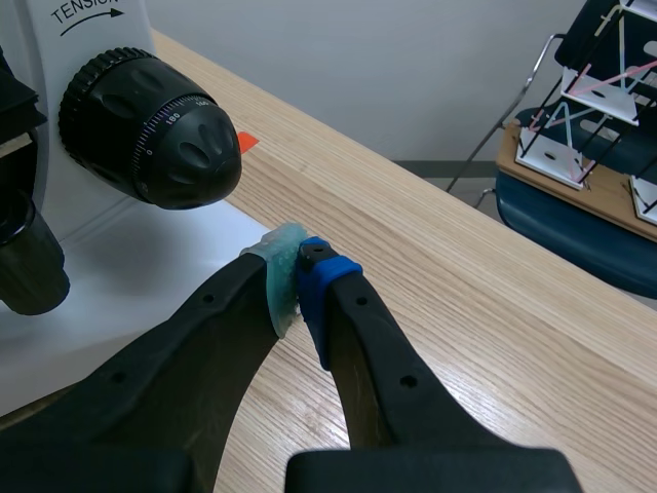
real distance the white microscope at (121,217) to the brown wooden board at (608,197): 102.1 cm.
